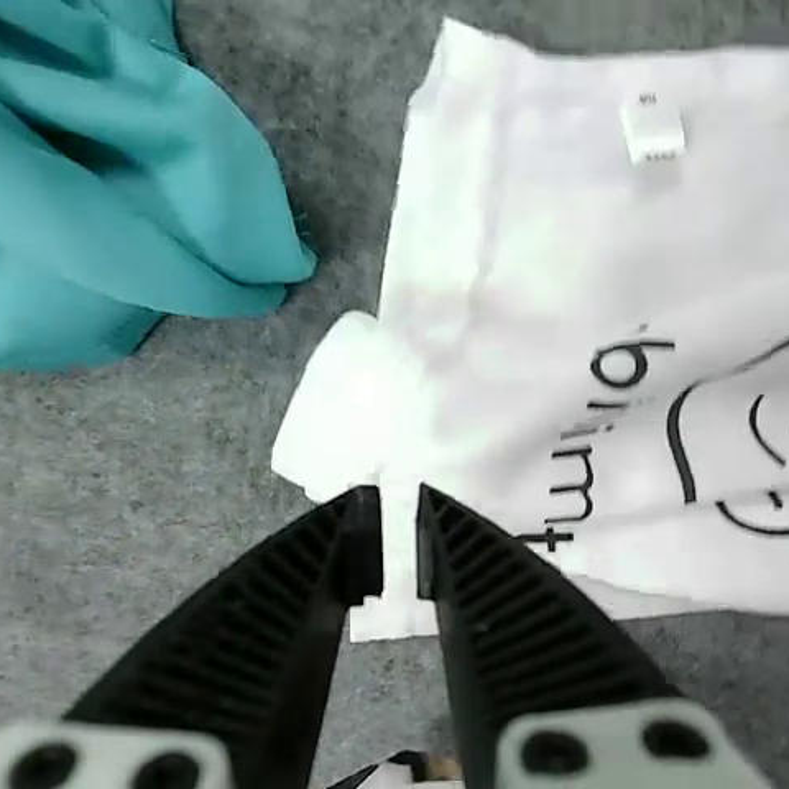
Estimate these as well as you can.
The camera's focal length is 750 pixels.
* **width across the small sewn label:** 1.6 centimeters
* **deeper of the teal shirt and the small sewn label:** the small sewn label
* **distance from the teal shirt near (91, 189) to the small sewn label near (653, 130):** 14.7 centimeters
